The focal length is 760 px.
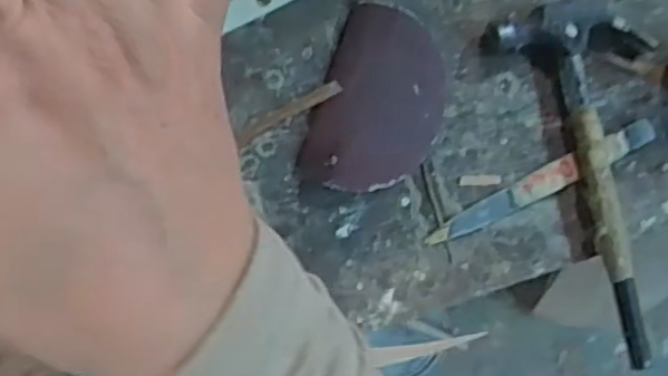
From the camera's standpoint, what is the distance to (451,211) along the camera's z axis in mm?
505

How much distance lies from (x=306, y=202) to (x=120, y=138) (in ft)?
1.074

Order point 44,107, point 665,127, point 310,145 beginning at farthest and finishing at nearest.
point 665,127
point 310,145
point 44,107

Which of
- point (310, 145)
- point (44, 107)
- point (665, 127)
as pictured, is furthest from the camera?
point (665, 127)

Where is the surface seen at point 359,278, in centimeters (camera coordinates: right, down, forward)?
(1.6, 5.8, 49.3)

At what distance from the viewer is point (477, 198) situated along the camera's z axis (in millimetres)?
508

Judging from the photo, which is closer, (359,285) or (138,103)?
(138,103)

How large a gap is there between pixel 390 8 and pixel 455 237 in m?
0.154

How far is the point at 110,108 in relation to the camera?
0.161m

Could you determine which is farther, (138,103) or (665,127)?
(665,127)

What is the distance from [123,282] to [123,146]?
0.030m

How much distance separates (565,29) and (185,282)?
39.4 centimetres

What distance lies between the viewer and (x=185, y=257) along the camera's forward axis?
17.3 centimetres

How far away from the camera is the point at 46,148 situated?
0.510 ft

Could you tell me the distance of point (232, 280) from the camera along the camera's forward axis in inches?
7.16

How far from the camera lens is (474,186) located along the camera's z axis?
508 millimetres

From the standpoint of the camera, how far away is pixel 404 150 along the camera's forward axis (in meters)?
0.492

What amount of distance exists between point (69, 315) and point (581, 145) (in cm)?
40.9

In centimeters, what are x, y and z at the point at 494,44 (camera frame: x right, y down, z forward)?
(10.3, -9.3, 49.1)

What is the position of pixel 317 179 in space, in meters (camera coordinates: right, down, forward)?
(-0.011, -0.006, 0.486)

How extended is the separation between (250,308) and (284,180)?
302mm

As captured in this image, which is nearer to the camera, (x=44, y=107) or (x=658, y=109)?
(x=44, y=107)

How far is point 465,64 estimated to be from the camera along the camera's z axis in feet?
1.671
